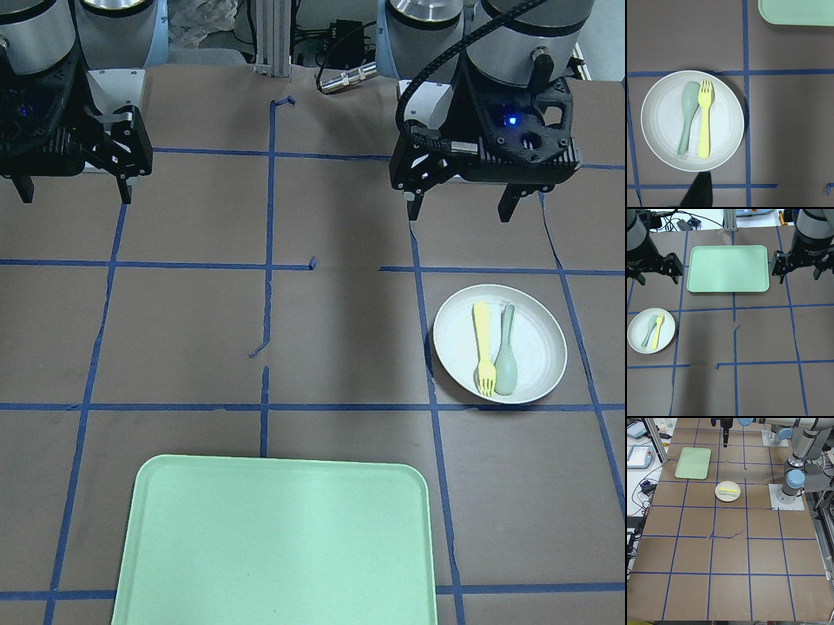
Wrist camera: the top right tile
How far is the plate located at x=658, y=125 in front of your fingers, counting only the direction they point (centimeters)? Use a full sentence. Only counting the approach direction, the plate located at x=658, y=125 is forward of the fingertip plane by 32.0 centimeters.
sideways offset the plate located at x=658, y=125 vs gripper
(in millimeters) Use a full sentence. To line the gripper up with the plate located at x=658, y=125, it needs to move 236 millimeters left.
